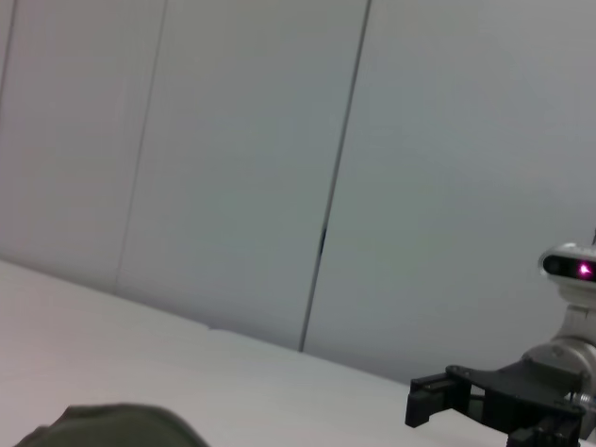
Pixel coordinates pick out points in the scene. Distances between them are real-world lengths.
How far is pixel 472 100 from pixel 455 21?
0.120m

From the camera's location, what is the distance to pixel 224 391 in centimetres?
64.5

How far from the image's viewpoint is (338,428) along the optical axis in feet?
1.983

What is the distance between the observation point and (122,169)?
1044mm

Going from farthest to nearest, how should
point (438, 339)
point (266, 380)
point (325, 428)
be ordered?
point (438, 339)
point (266, 380)
point (325, 428)

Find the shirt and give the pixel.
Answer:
(108, 428)

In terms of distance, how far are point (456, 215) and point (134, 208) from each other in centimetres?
56.1

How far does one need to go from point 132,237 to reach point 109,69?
0.311m

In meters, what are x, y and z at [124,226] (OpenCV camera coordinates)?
(-0.314, 0.006, 1.041)

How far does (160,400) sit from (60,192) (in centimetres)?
63.4

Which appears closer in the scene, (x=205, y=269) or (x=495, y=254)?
(x=495, y=254)

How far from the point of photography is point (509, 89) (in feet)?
2.688

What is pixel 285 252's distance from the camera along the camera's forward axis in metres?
0.931

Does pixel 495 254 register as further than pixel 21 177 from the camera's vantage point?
No

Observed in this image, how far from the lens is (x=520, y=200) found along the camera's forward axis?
0.810 meters

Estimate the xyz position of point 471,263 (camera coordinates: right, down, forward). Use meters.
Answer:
(0.248, 0.058, 0.830)

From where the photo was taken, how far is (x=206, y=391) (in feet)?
2.091

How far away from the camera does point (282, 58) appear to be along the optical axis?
3.087 feet
